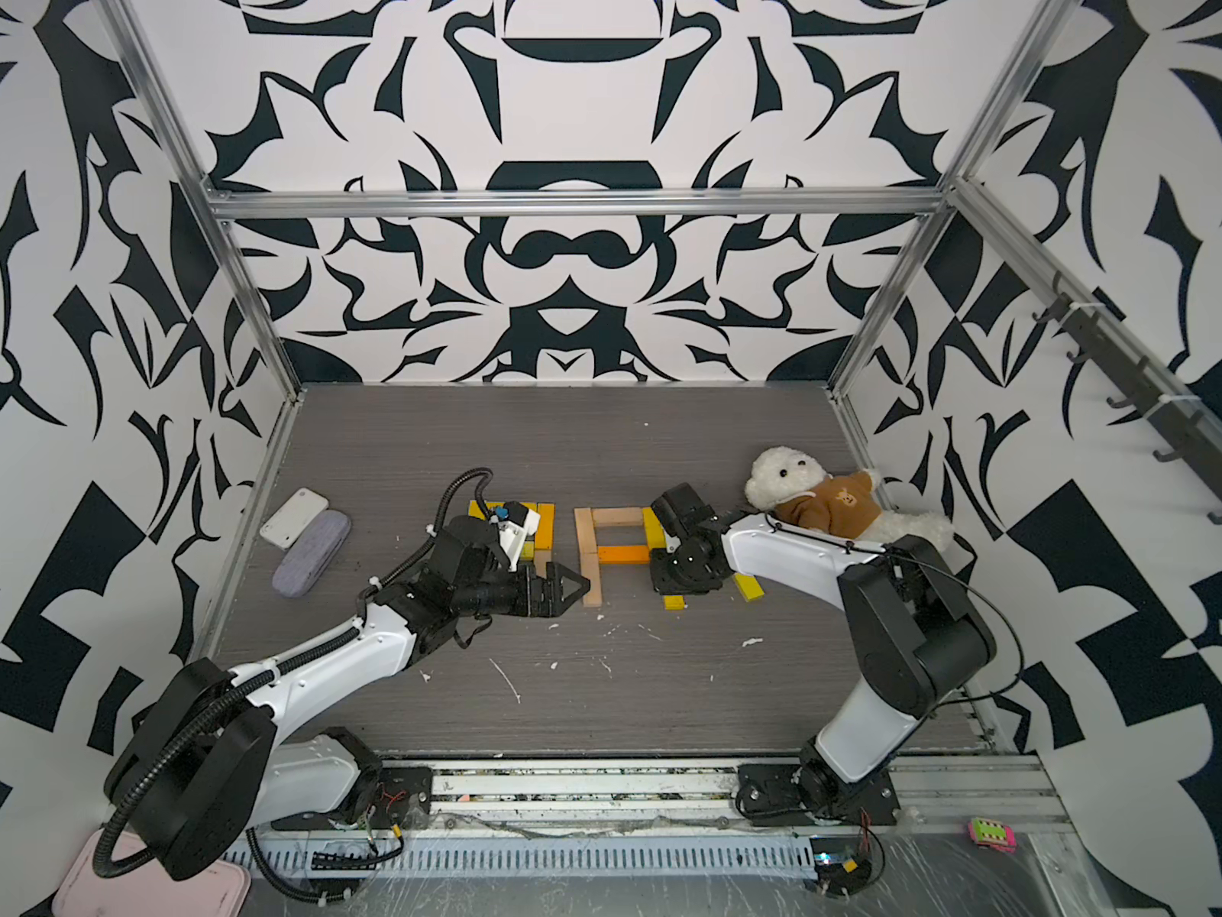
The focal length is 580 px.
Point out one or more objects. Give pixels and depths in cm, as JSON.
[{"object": "aluminium front rail", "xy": [1024, 790], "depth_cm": 78.1}, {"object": "pink green small gadget", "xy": [992, 833], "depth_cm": 70.8}, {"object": "white small device", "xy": [286, 526], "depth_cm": 98.6}, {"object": "purple grey pouch", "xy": [302, 565], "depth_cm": 93.4}]
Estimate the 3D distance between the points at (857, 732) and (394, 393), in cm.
100.7
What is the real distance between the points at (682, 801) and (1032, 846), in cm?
43.6
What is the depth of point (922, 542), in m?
0.519
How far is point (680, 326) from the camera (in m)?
1.170
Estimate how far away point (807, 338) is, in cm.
119.6
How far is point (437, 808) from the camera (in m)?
0.754
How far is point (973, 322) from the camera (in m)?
0.902
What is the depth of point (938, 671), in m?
0.473
